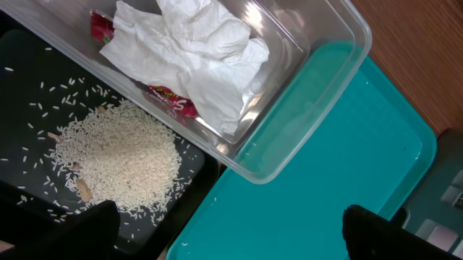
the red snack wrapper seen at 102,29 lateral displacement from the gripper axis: 121 mm left
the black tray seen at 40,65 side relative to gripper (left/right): left
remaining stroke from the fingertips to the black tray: 173 mm
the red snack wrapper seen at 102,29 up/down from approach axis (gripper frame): 62 mm up
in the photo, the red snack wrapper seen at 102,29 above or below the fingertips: above
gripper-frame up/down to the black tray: 27 mm up
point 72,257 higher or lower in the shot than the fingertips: lower
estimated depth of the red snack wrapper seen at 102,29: 217 mm
